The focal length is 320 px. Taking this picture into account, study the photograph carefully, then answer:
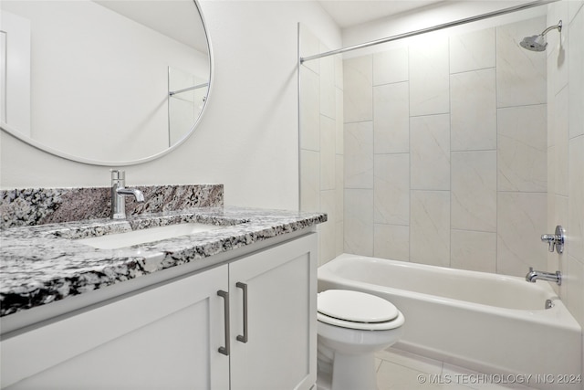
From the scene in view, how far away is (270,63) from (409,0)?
4.43ft

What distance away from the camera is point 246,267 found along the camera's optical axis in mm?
761

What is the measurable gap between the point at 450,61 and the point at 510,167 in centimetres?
88

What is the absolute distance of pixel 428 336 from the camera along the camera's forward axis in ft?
5.95

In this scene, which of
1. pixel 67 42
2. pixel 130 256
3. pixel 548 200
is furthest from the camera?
pixel 548 200

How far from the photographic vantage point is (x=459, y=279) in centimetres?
227

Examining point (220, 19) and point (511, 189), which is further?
point (511, 189)

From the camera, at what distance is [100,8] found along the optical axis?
3.30ft

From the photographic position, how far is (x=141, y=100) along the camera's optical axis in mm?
1133

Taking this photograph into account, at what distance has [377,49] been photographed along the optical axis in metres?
2.62

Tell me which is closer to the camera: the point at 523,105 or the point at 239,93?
the point at 239,93

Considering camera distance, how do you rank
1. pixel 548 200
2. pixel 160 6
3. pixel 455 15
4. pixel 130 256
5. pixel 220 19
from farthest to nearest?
pixel 455 15 > pixel 548 200 > pixel 220 19 > pixel 160 6 > pixel 130 256

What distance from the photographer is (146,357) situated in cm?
55

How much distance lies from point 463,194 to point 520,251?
53cm

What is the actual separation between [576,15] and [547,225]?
1.24 meters

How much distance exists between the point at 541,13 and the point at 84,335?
2873 mm

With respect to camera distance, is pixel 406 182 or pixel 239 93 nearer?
pixel 239 93

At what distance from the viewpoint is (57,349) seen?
1.40 ft

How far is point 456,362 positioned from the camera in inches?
68.9

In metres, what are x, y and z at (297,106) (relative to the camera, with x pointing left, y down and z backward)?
(-0.03, -0.60, -2.16)

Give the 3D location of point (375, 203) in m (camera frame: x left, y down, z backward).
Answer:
(-0.71, 0.07, -2.69)

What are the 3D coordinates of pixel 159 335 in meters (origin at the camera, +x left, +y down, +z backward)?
(0.24, 0.25, -0.57)

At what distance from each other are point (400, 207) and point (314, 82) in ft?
3.93
